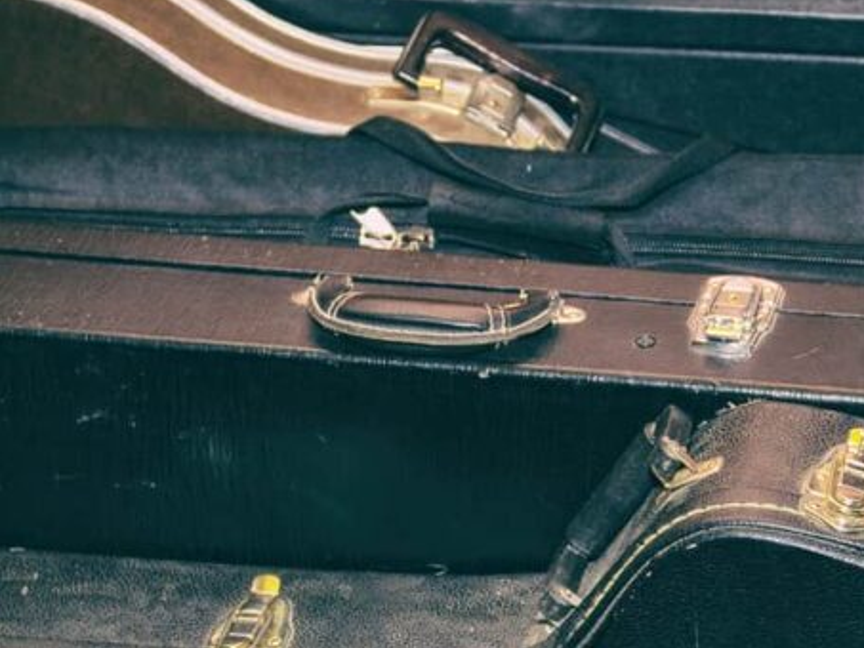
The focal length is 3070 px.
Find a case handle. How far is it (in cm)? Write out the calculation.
Pixel: (432, 311)
Edges: (308, 305), (582, 319)
Size in pixels = √((582 - 308)² + (319 - 305)²) = 274 px
Real size ≈ 13.8 cm
Depth = focal length × real size / size in pixels = 3070 × 13.8 / 274 = 154.6 cm
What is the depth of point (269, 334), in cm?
155.8
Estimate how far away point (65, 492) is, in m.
1.611
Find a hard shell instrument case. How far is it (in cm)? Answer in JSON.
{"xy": [744, 56], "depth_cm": 180.9}
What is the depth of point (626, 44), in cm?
181.5
